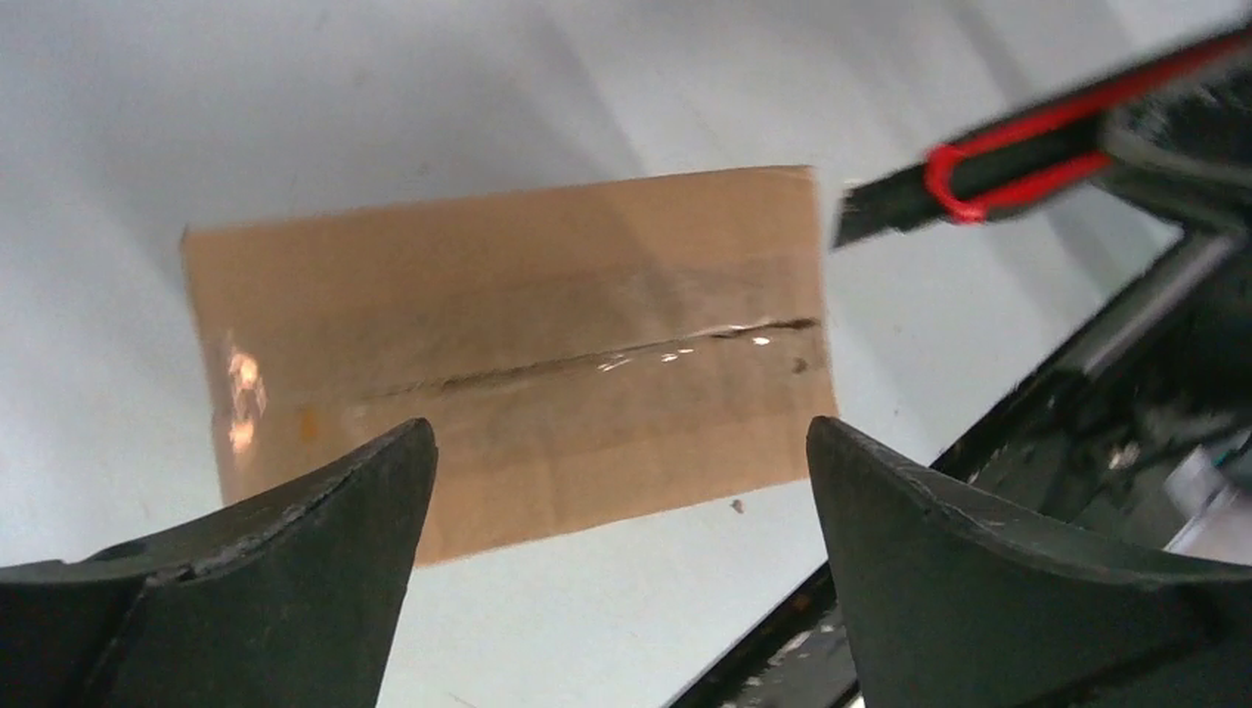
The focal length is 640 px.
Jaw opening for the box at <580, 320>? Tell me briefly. roughly 97 millimeters
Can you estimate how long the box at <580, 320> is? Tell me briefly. around 173 millimeters
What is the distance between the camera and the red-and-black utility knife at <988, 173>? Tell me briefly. Roughly 194 millimeters from the viewpoint.
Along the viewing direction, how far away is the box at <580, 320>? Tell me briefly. Estimated at 181 millimeters.
